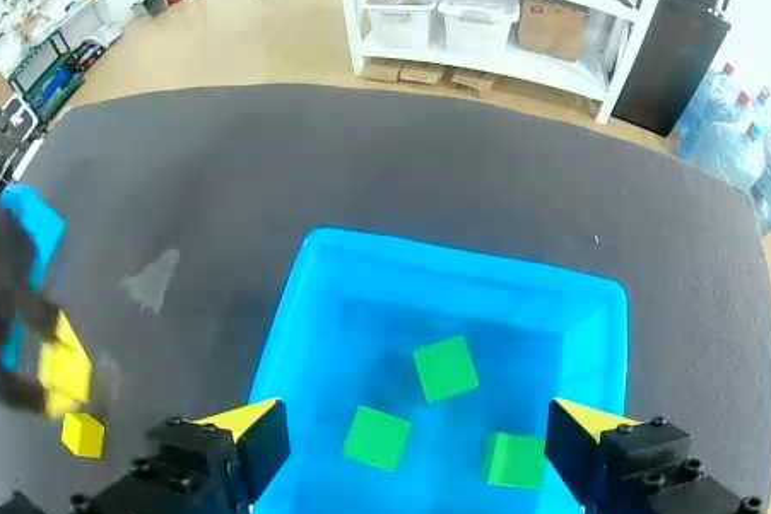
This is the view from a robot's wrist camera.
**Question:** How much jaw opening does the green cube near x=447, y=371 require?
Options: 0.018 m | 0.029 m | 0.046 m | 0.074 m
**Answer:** 0.029 m

